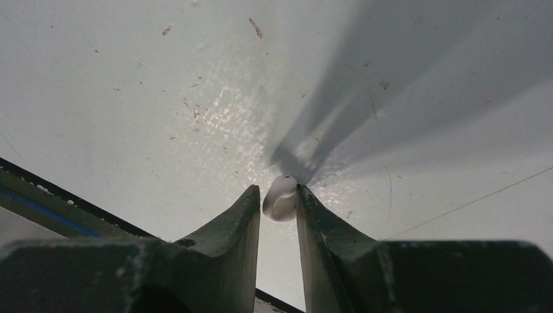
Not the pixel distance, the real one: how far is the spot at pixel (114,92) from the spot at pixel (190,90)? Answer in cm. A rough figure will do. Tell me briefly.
I get 5 centimeters.
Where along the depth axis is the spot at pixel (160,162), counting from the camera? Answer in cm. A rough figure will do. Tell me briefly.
18 centimeters, roughly.
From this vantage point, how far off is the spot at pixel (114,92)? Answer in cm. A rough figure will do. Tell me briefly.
It's roughly 14 centimeters from the lens.
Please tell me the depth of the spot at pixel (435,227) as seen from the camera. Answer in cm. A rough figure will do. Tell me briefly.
Roughly 15 centimeters from the viewpoint.
